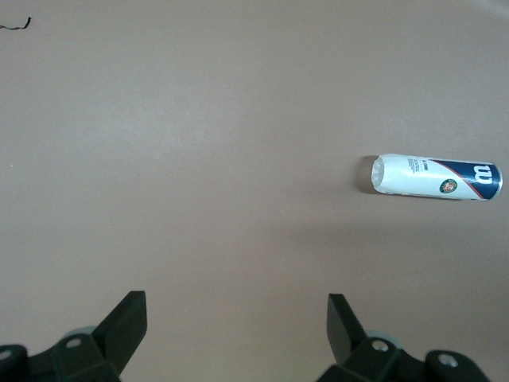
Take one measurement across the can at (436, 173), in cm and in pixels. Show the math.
True size ≈ 6.9 cm
Edge pixels: (435, 196), (438, 159)
Size in the image = √((438 − 435)² + (196 − 159)²) = 37 px
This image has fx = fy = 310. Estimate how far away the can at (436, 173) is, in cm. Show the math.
Depth = focal length × true size / size in the image = 310 × 6.9 / 37 = 57.8 cm
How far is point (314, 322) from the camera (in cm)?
65.9
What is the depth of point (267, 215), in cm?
62.8
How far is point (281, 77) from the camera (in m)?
0.594
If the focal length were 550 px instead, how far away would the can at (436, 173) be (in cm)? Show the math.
Depth = focal length × true size / size in the image = 550 × 6.9 / 37 = 102.6 cm
